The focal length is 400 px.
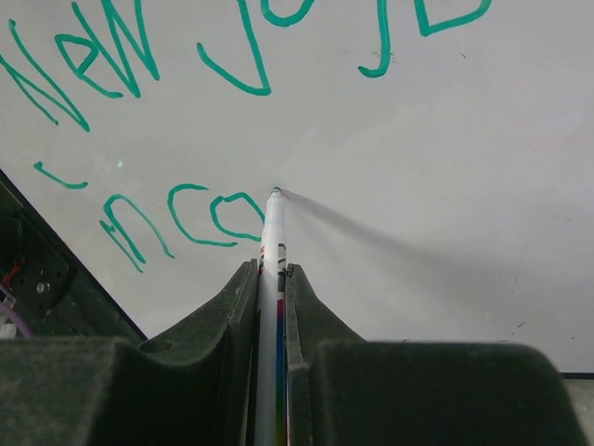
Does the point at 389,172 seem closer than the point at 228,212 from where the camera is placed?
Yes

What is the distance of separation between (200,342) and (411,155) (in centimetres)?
12.3

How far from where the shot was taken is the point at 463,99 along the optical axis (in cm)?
14.9

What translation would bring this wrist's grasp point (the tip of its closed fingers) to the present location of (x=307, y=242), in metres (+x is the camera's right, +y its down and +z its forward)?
(0.014, -0.008, 0.062)

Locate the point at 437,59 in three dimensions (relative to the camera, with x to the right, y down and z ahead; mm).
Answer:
(49, -58, 142)

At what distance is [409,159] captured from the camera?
0.169 m

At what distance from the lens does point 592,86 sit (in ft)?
0.452

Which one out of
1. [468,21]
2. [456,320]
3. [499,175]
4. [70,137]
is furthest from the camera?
[456,320]

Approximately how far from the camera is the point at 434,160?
167mm

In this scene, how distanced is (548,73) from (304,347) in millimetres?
128

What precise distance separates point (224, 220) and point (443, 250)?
112mm

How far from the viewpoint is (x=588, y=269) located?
187 millimetres

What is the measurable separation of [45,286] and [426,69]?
0.416 metres

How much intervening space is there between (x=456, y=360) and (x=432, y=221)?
163mm

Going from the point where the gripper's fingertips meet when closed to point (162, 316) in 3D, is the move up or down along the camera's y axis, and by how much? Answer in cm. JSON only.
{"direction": "down", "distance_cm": 4.8}

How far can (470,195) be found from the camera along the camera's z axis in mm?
174

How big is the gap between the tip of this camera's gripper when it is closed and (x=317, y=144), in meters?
0.060

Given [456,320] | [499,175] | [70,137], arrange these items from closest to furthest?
[499,175] < [70,137] < [456,320]

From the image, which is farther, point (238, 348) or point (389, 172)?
point (389, 172)

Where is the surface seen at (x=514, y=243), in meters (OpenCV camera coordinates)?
(0.100, 0.010, 0.186)

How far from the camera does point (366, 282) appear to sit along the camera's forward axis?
0.221 metres

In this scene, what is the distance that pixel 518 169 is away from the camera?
163 mm

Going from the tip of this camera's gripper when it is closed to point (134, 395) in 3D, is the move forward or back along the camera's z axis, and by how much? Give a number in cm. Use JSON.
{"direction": "back", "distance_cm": 11.0}

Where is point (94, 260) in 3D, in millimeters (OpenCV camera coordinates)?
(-133, 25, 260)

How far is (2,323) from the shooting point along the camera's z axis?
0.434m

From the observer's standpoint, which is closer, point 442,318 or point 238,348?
point 238,348

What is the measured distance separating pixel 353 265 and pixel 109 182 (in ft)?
0.448
